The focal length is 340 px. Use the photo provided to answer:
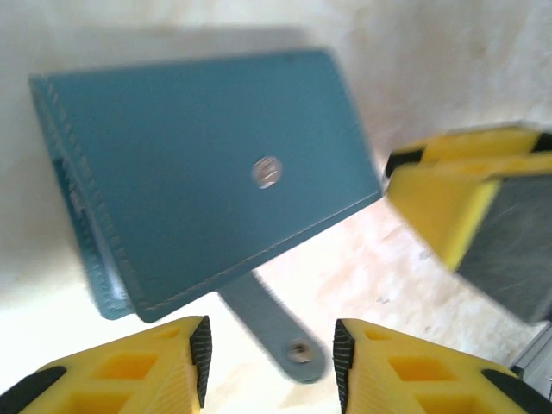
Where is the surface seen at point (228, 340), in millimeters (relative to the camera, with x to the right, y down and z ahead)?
(-19, 60, 156)

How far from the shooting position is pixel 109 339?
0.124 m

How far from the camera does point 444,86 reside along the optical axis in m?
0.222

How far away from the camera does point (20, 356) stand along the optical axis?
0.354 feet

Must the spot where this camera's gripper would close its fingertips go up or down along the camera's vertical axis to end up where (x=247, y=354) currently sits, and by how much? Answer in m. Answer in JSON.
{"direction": "down", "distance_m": 0.036}

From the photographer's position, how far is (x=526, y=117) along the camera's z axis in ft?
1.029

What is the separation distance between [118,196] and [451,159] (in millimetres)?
140

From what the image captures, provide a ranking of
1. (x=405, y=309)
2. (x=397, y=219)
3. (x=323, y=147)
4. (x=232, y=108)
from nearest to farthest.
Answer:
(x=232, y=108) → (x=323, y=147) → (x=397, y=219) → (x=405, y=309)

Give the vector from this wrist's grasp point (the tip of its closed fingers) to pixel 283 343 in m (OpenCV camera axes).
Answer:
(0.004, 0.014, 0.028)

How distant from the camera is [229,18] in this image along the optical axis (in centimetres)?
12.7

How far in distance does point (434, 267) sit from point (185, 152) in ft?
0.766

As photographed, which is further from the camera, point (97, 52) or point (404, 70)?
point (404, 70)

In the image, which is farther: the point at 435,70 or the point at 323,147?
the point at 435,70

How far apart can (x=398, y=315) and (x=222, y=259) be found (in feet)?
0.627

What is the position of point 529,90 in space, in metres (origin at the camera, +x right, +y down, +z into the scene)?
(0.235, -0.109, 0.304)

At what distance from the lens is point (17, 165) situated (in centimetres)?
9.8

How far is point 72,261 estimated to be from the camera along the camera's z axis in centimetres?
11.2

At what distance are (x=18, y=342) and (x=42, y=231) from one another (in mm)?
37

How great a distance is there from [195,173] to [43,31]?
60 millimetres

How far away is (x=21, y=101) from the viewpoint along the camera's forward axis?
0.096 meters

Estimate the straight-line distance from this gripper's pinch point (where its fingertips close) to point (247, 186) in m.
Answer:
0.043

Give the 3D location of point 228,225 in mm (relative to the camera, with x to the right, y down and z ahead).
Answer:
(-12, 5, 99)

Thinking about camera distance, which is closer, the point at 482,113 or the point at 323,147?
the point at 323,147

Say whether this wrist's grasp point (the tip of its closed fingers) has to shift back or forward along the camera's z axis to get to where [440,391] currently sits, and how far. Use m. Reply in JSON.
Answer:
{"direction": "back", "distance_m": 0.037}

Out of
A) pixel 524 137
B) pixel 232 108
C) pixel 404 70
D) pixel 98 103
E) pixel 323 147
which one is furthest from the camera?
pixel 404 70

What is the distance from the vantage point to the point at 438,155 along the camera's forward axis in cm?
15.4

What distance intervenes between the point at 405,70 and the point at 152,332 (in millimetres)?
192
